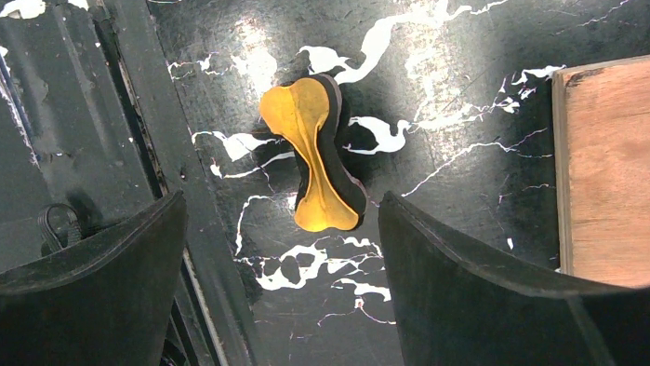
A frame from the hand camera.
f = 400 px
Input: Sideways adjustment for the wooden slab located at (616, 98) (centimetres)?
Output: right: 15.0 centimetres
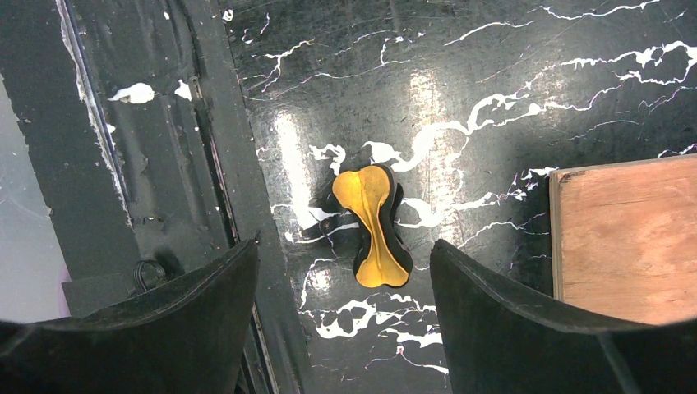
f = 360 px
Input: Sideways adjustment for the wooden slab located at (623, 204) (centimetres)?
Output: right: 17.4 centimetres
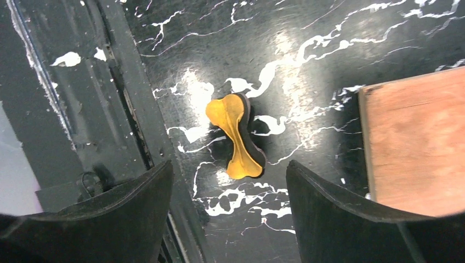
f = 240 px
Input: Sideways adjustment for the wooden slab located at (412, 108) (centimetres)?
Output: right: 16.0 centimetres
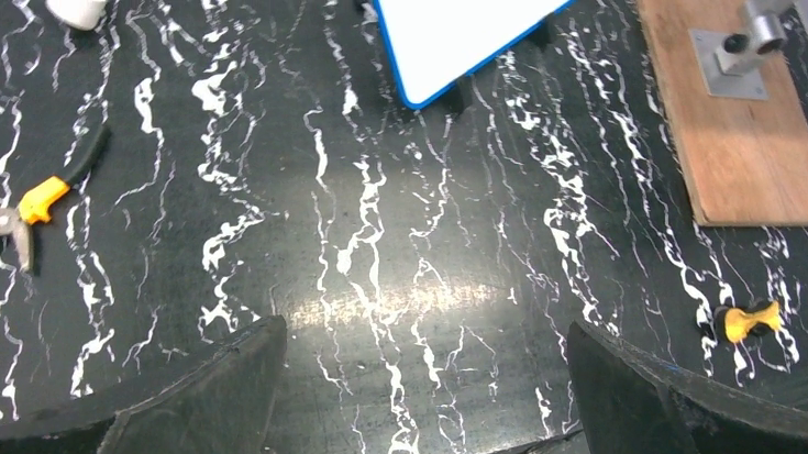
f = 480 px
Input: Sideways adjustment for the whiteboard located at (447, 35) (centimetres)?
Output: right: 1.8 centimetres
